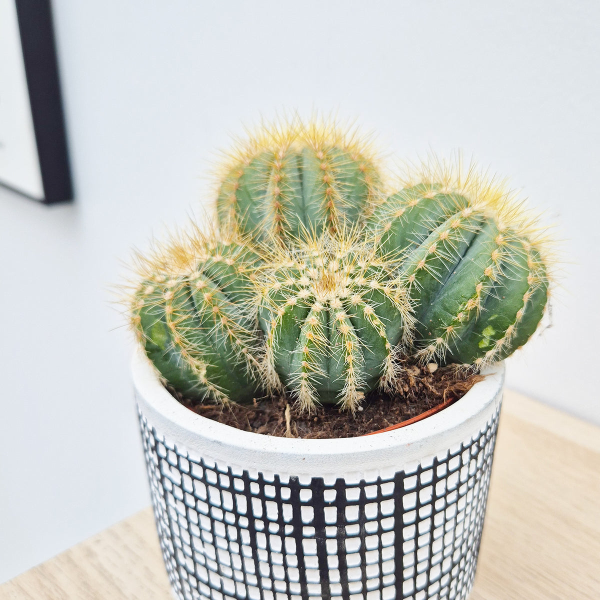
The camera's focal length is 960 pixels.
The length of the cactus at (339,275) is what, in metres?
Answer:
0.124 metres
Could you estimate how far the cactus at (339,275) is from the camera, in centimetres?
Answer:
26.3 centimetres
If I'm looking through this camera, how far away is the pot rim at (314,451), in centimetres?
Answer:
25.2 centimetres
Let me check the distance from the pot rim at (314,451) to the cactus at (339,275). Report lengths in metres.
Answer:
0.049 metres
